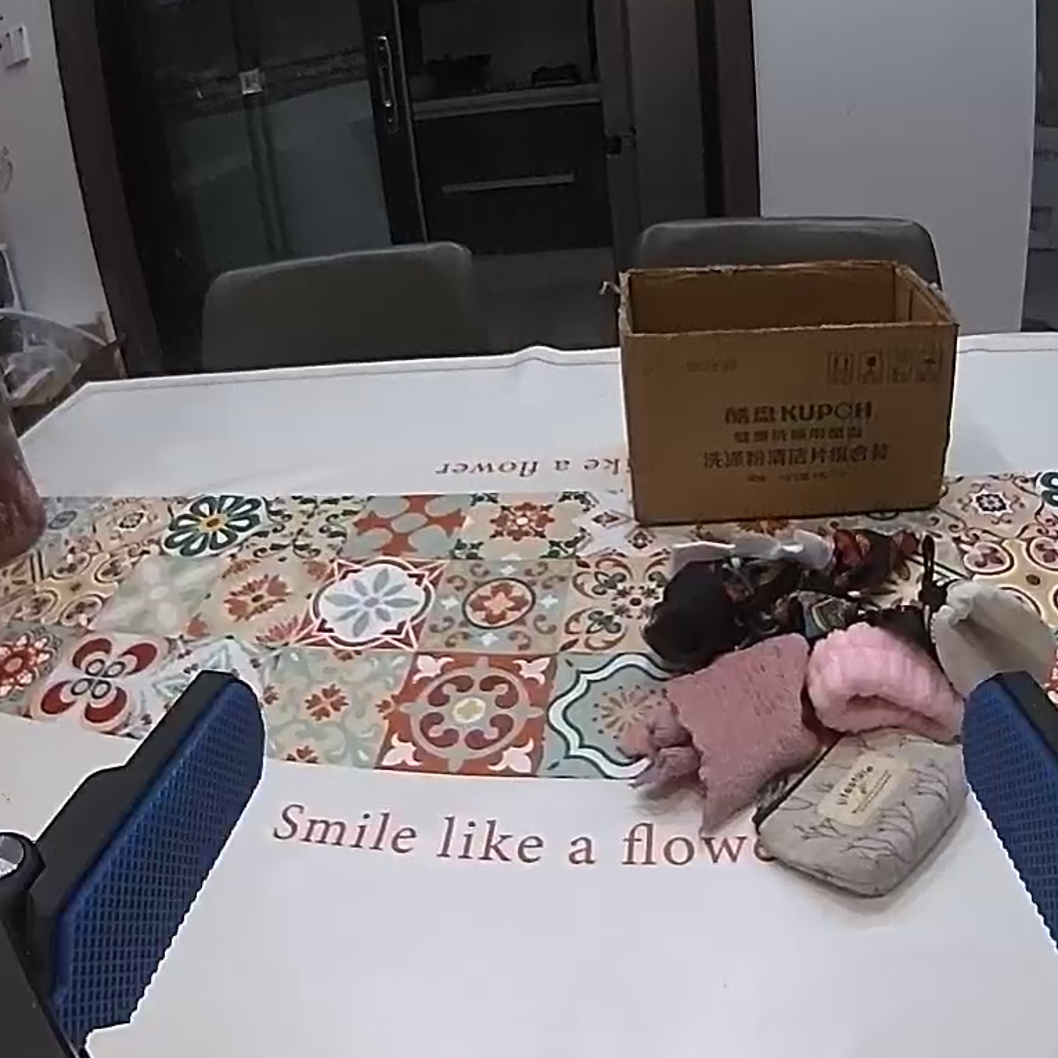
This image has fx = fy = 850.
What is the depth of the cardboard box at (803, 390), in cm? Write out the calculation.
Real size ≈ 22.6 cm
Endpoints: (625, 397), (953, 385)
Size in the image = √((953 − 625)² + (397 − 385)²) = 328 px
Depth = focal length × real size / size in the image = 850 × 22.6 / 328 = 58.6 cm
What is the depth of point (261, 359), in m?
0.988
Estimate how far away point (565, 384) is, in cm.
85.7
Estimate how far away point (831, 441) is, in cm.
57.6
